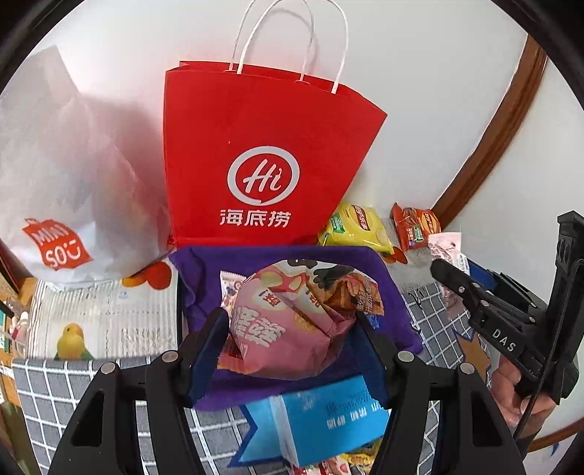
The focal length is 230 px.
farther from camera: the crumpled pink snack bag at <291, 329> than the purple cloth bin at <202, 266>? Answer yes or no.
No.
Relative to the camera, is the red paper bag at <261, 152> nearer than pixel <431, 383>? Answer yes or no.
No.
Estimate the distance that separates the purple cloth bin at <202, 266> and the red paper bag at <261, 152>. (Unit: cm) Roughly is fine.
Roughly 18 centimeters.
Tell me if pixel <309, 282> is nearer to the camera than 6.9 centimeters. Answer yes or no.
No.
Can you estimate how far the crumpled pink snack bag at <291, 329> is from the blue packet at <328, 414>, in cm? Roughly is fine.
Roughly 17 centimeters.
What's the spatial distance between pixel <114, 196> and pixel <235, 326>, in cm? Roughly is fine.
Roughly 21 centimeters.
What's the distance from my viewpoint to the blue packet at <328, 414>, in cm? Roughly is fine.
Roughly 18 centimeters.
